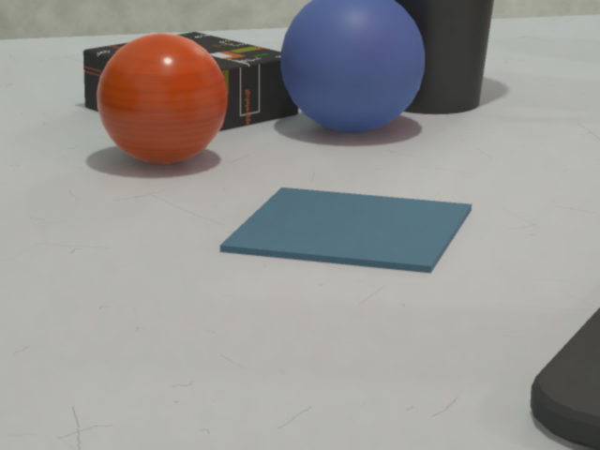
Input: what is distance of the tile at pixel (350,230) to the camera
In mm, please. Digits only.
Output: 635
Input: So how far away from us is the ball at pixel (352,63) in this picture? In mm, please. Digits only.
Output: 747
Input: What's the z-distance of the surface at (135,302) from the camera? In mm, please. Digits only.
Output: 566
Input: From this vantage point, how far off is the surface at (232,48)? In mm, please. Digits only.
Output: 825
